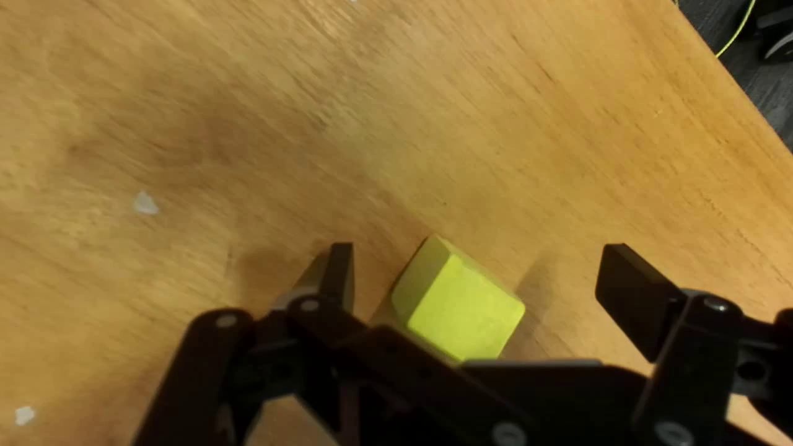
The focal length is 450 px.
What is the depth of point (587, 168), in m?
0.20
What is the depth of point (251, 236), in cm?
16.7
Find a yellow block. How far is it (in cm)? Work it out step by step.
Pixel: (458, 310)
Edge pixels: (405, 269), (507, 340)
Size in pixels = sqrt((507 - 405)^2 + (340 - 269)^2) = 124 px
True size ≈ 4.6 cm
Distance from the camera = focal length * true size / size in pixels = 450 * 4.6 / 124 = 16.7 cm
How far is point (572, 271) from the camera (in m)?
0.21
